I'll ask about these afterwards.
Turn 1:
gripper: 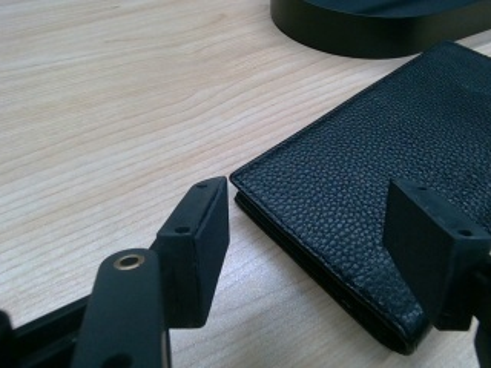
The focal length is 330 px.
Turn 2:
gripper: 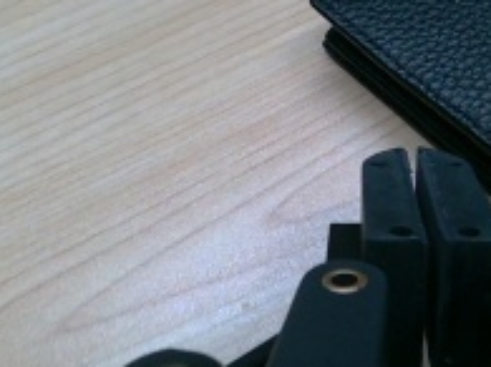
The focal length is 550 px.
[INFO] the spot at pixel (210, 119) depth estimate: 146 millimetres
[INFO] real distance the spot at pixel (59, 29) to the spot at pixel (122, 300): 95 millimetres
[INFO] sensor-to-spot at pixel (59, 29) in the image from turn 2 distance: 179 millimetres
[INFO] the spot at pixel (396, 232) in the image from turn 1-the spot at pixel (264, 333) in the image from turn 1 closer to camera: the spot at pixel (396, 232) in the image from turn 1
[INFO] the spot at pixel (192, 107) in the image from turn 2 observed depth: 150 millimetres
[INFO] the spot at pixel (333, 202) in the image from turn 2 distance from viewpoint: 124 millimetres
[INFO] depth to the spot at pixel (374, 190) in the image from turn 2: 85 millimetres
